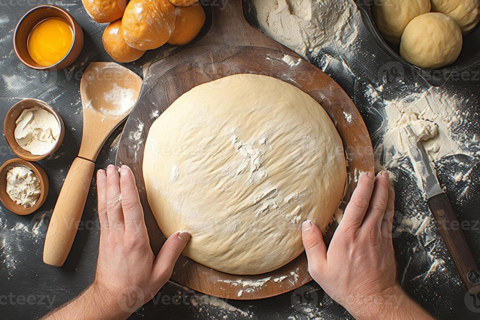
[request] Give your best guess for how wide the small ceramic bowl at (34, 21) is. Give it in millimeters. Reply in plain English.
[reply] Around 98 mm across.
[request] How broad is the small dough ball at (431, 41) in millimeters? Reply in plain English.
[reply] About 85 mm.
[request] Roughly how long would you say the wooden spoon is in millimeters? Reply in plain English.
[reply] close to 315 mm
[request] What's the range from the camera to the golden baked bun at (119, 44) in millimeters? Reply in plain English.
[reply] 647 mm or so.
